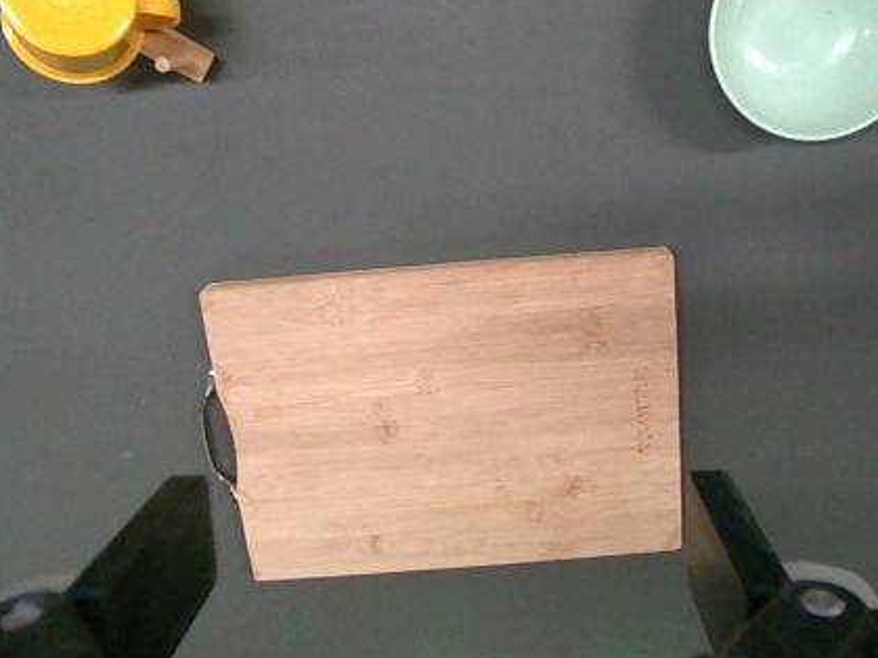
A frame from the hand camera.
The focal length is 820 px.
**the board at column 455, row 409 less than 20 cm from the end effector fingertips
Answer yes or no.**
No.

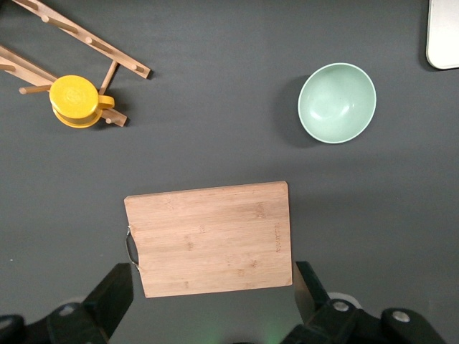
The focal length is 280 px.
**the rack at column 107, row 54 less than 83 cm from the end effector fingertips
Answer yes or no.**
Yes.

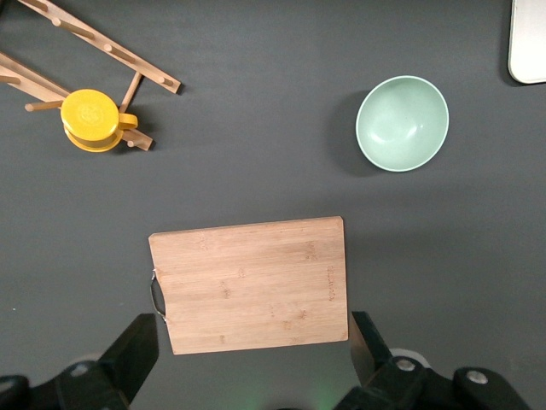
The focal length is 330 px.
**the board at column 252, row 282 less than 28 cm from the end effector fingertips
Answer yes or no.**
No.

